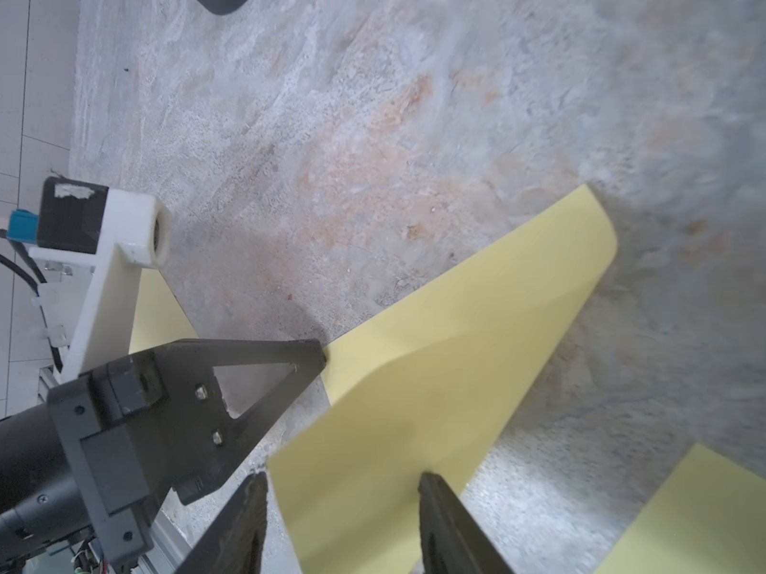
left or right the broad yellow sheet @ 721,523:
Right
